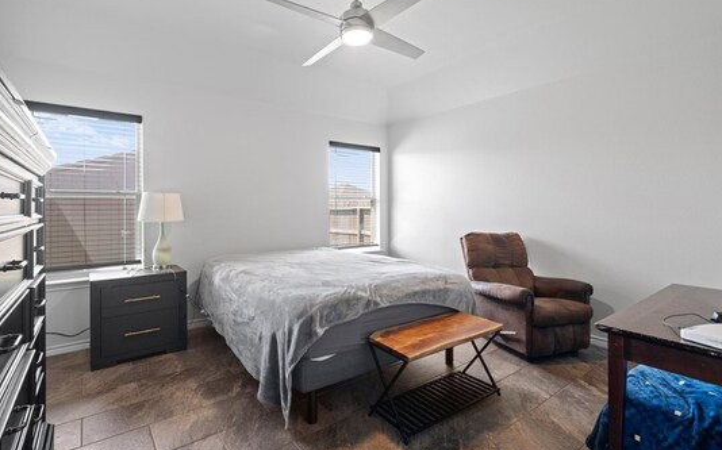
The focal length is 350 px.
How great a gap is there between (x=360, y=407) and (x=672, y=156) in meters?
3.04

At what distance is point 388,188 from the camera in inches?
208

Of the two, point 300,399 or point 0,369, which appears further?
point 300,399

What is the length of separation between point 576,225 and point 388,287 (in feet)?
7.23

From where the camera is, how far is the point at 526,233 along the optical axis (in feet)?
12.5

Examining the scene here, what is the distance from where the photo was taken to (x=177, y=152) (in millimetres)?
3353

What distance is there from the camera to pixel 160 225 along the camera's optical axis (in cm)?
319

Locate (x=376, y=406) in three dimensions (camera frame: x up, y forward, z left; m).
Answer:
(-1.08, 2.13, -0.08)

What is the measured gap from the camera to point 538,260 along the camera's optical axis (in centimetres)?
373

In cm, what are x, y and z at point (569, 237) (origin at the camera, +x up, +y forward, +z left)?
(-12, 351, -195)

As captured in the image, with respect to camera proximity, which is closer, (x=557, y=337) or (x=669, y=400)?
(x=669, y=400)

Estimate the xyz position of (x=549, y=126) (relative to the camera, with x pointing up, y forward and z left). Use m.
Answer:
(0.96, 3.61, -1.81)

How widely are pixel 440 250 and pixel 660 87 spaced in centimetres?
252

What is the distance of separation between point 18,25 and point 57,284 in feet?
6.73

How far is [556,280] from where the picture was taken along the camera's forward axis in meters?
3.36

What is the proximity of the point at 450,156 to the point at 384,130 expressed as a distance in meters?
1.22

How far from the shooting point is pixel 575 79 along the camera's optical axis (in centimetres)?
343

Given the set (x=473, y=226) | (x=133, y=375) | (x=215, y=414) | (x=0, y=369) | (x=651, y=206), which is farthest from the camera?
(x=473, y=226)

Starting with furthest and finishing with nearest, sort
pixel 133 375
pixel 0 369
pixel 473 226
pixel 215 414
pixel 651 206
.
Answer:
pixel 473 226 → pixel 651 206 → pixel 133 375 → pixel 215 414 → pixel 0 369

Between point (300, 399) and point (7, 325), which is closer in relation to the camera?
point (7, 325)

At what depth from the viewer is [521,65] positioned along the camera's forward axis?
3696mm

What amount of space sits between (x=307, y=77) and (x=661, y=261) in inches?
151

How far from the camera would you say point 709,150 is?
2.83 meters
